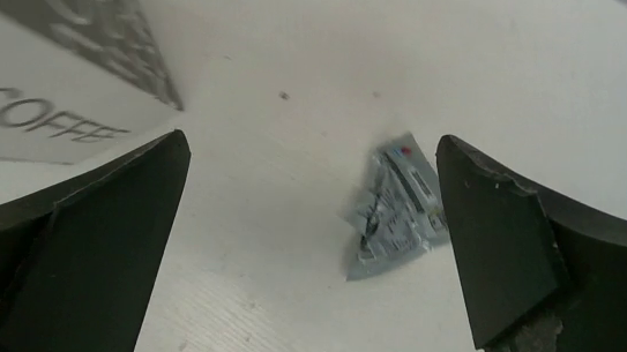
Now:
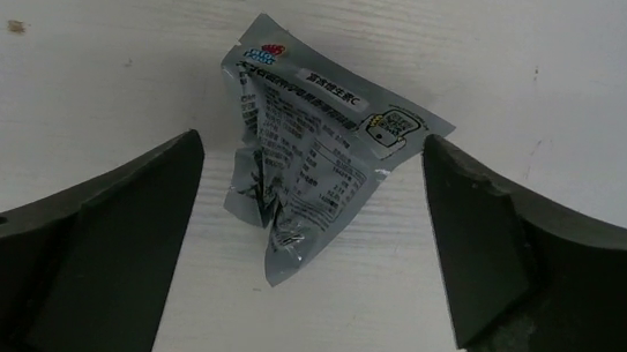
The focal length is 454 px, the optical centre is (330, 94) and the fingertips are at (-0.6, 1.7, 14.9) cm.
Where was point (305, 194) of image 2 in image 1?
[386, 235]
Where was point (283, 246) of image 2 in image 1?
[362, 260]
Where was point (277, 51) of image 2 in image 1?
[407, 152]
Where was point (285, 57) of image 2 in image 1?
[408, 157]
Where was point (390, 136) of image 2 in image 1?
[439, 224]
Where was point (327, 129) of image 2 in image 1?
[406, 207]
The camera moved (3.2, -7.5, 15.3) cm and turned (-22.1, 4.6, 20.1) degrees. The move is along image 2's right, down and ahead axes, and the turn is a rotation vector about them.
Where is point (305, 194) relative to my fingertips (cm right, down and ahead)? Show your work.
Same point in image 1: (386, 235)
Lens distortion: small
With the camera's turn undone = (386, 235) rotated by (22.1, -4.6, -20.1) degrees = (361, 38)
Shift in y = 38 - 194 = -156 px
Pixels from centre = 38 - 94 = -56 px
Depth = (focal length × move down - pixels from centre × move ahead) / shift = (454 × (-7.5) - (-56) × 15.3) / (-156) = (-3405 - (-856.8)) / (-156) = -2548.2 / (-156) = 16.3 cm
Right of the camera = (x - centre x) × depth / focal length = (305 - 330) × 16.3 / 454 = -0.9 cm
Down from the camera = (y - centre y) × depth / focal length = (194 - 94) × 16.3 / 454 = 3.6 cm
Offset = (right, down, depth) - fingertips = (-0.9, 3.6, 16.3) - (-0.6, 1.7, 14.9) = (-0.3, 1.9, 1.4) cm
If I closed now, would that point be between the fingertips? no
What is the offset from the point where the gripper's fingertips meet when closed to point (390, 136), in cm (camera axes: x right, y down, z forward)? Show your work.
Same point in image 1: (439, 224)
Lens distortion: small
With the camera's turn undone = (439, 224) rotated by (22.1, -4.6, -20.1) degrees = (406, 11)
Shift in y = 11 - 136 = -125 px
Pixels from centre = 11 - 94 = -83 px
Depth = (focal length × move down - pixels from centre × move ahead) / shift = (454 × (-7.5) - (-83) × 15.3) / (-125) = (-3405 - (-1269.9)) / (-125) = -2135.1 / (-125) = 17.1 cm
Right of the camera = (x - centre x) × depth / focal length = (390 - 330) × 17.1 / 454 = 2.3 cm
Down from the camera = (y - centre y) × depth / focal length = (136 - 94) × 17.1 / 454 = 1.6 cm
Offset = (right, down, depth) - fingertips = (2.3, 1.6, 17.1) - (-0.6, 1.7, 14.9) = (2.9, -0.1, 2.2) cm
If I closed now, would that point be between the fingertips? maybe
